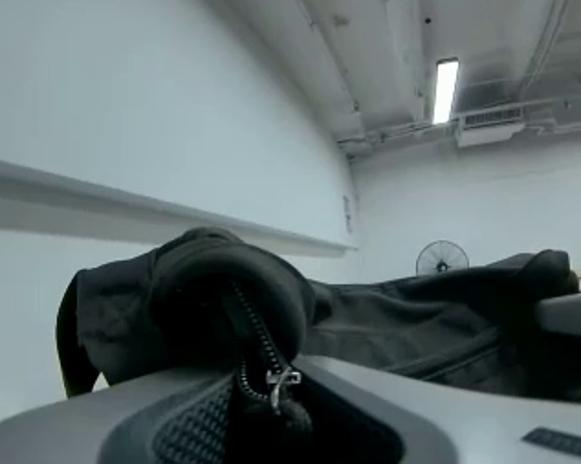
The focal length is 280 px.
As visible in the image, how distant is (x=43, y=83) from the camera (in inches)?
22.68

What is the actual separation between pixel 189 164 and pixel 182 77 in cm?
43.6

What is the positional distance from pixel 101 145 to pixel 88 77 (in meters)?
0.253

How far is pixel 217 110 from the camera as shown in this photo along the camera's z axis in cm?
136.0

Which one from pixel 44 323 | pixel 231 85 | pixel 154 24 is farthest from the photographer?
pixel 231 85

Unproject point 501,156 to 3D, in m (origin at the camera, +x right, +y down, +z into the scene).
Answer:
(2.924, -0.999, 3.302)

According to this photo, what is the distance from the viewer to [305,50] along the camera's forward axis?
2094 millimetres

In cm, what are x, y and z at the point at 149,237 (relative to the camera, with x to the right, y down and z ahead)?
(-57.5, 2.6, 104.2)

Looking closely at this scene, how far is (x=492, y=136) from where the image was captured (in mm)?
3140

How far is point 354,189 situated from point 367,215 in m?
0.434

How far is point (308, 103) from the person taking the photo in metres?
2.780

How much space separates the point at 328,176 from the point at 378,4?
1742mm

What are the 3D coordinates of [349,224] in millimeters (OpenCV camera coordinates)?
(751, -92, 3522)

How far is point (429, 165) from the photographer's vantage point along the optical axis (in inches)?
145.56

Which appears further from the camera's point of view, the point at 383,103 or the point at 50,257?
the point at 383,103

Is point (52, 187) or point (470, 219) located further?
point (470, 219)

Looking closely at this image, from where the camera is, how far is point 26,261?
608 millimetres

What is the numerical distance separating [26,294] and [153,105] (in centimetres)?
83.3

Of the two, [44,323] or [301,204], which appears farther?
[301,204]

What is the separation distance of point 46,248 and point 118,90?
613 millimetres

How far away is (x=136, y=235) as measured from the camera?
98.5 centimetres

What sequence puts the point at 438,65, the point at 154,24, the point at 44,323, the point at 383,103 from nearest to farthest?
the point at 44,323
the point at 154,24
the point at 438,65
the point at 383,103

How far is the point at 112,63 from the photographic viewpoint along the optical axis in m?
0.802
